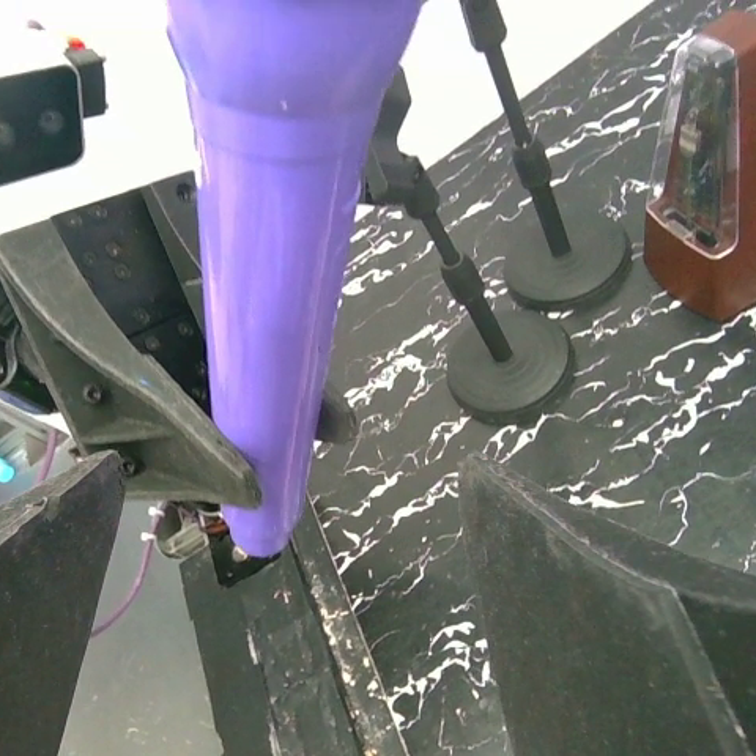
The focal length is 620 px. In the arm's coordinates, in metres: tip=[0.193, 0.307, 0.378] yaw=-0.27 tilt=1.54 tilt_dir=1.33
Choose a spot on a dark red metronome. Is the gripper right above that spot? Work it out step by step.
Dark red metronome: pixel (720, 150)
Going straight down, the gripper lands at: (584, 714)
Gap right in the image ≈ 0.187 m
Gap up in the image ≈ 0.279 m
Image right, in the arm's axes = (cos(yaw), sin(yaw)) = (cos(-0.27), sin(-0.27)) = (0.964, -0.267)
Image up, in the arm's axes = (-sin(yaw), cos(yaw)) = (0.267, 0.964)
Move = gap right * image right + gap up * image up = 0.187 * (0.964, -0.267) + 0.279 * (0.267, 0.964) = (0.255, 0.219) m
Target = tip + move = (0.193, 0.307) + (0.255, 0.219) = (0.448, 0.526) m
Distance to move = sqrt(0.255^2 + 0.219^2) = 0.336 m
Lined up (within 0.02 m)? 0.336 >= 0.02, so no
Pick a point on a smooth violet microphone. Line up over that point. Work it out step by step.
Smooth violet microphone: pixel (285, 237)
Going straight down, the gripper lands at: (584, 714)
Gap right in the image ≈ 0.027 m (measured parallel to the ground, though from here the point appears left of the landing spot)
Gap up in the image ≈ 0.021 m
Image right, in the arm's axes = (cos(yaw), sin(yaw)) = (cos(-0.27), sin(-0.27)) = (0.964, -0.267)
Image up, in the arm's axes = (-sin(yaw), cos(yaw)) = (0.267, 0.964)
Move = gap right * image right + gap up * image up = 0.027 * (0.964, -0.267) + 0.021 * (0.267, 0.964) = (0.032, 0.013) m
Target = tip + move = (0.193, 0.307) + (0.032, 0.013) = (0.225, 0.320) m
Distance to move = sqrt(0.032^2 + 0.013^2) = 0.035 m
Lined up before moving (within 0.02 m)? 0.035 >= 0.02, so no
